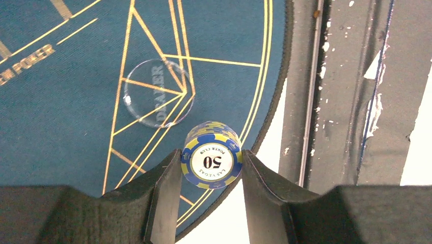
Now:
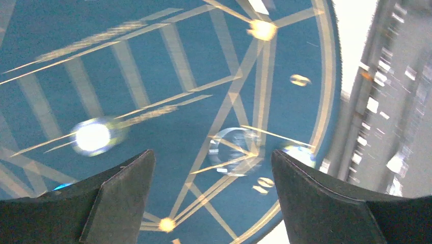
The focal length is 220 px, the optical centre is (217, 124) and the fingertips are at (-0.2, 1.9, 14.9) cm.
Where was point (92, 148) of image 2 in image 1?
out of view
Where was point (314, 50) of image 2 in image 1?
out of view
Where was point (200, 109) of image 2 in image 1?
[88, 42]
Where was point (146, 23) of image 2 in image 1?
out of view
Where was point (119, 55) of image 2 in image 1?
out of view
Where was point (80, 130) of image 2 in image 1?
out of view
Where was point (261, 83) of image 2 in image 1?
out of view
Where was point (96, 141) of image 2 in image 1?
out of view
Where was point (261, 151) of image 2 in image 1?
[189, 85]
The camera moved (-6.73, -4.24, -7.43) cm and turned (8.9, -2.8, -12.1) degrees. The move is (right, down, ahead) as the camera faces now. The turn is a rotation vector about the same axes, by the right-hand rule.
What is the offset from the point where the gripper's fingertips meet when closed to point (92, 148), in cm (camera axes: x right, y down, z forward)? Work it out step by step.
Match in image 1: out of view, so can't triangulate
Estimated depth ≈ 24.0 cm
Right of the camera = (x - centre x) · depth / focal length = (92 - 217) · 24.0 / 220 = -13.6 cm
Down from the camera = (y - centre y) · depth / focal length = (148 - 124) · 24.0 / 220 = 2.6 cm
Offset = (right, down, depth) - fingertips = (-13.6, 2.6, 24.0) - (-0.2, 1.9, 14.9) = (-13.4, 0.7, 9.1) cm
Would the fingertips close on that exact spot? no
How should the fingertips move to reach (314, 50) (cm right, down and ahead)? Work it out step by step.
Match in image 1: out of view, so can't triangulate
Estimated depth ≈ 26.8 cm
Right of the camera ≈ 12.0 cm
Down from the camera ≈ -9.2 cm
Offset = (right, down, depth) - fingertips = (12.0, -9.2, 26.8) - (-0.2, 1.9, 14.9) = (12.2, -11.1, 11.9) cm
Would the fingertips close on that exact spot? no
